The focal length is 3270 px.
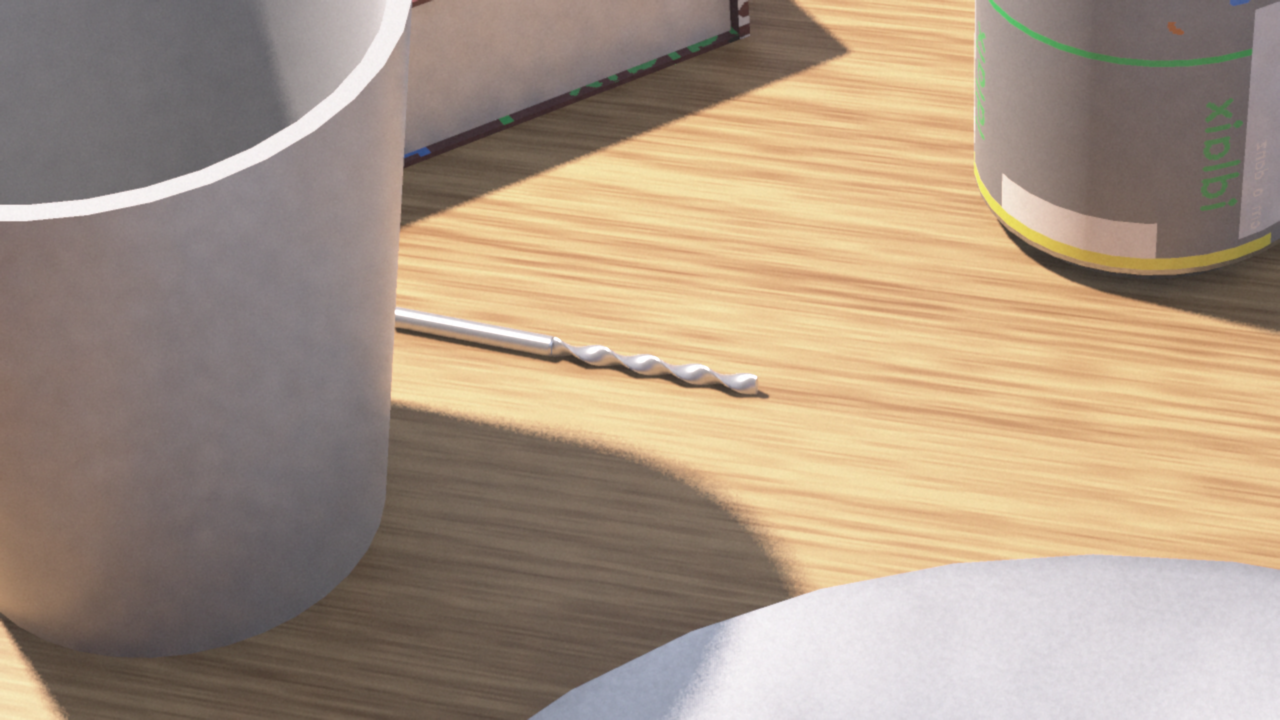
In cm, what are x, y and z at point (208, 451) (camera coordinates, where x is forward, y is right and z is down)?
(41.0, -5.4, 1.1)

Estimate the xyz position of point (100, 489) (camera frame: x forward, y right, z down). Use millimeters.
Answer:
(411, -68, 16)

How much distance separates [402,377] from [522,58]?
68mm

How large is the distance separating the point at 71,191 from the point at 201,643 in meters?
0.069

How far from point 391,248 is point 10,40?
2.62 inches

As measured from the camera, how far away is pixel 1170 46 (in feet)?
1.491

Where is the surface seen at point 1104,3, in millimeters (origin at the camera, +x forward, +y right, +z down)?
(452, 64, -49)

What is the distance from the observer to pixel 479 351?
0.483 meters

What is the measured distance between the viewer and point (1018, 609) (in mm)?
415

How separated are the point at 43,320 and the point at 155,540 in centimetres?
4.4

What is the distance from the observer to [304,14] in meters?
0.439

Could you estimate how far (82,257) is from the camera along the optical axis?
0.380m

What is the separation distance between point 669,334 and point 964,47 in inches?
3.36

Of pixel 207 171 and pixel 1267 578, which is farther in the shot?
pixel 1267 578

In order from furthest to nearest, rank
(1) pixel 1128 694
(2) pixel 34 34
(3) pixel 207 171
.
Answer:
(2) pixel 34 34
(1) pixel 1128 694
(3) pixel 207 171

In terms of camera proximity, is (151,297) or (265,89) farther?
(265,89)

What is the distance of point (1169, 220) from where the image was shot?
47.4cm

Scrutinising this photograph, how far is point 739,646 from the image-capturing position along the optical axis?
0.413 meters

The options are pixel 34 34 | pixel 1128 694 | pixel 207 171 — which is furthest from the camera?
pixel 34 34

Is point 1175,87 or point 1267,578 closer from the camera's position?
point 1267,578

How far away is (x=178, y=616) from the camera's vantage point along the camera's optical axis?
0.432 m

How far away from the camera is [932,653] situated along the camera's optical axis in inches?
16.21

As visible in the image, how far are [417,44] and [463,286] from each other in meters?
0.041
